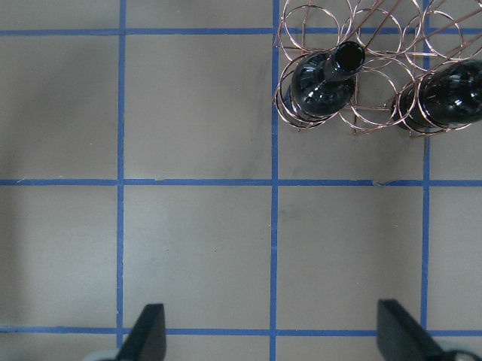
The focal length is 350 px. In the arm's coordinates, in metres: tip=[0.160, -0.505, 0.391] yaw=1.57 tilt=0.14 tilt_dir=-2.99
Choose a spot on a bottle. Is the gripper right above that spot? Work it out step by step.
Bottle: pixel (450, 92)
Spot straight below the gripper: (256, 227)
Error right in the image ~ 0.218 m
Error up in the image ~ 0.162 m
Image right, in the arm's axes = (cos(yaw), sin(yaw)) = (cos(1.57), sin(1.57)) = (0.001, 1.000)
Image up, in the arm's axes = (-sin(yaw), cos(yaw)) = (-1.000, 0.001)
Move = error right * image right + error up * image up = 0.218 * (0.001, 1.000) + 0.162 * (-1.000, 0.001) = (-0.162, 0.218) m
Target = tip + move = (0.160, -0.505) + (-0.162, 0.218) = (-0.002, -0.287) m
Distance to move = sqrt((-0.162)**2 + 0.218**2) = 0.272 m
Lined up (within 0.02 m)? 0.272 >= 0.02, so no
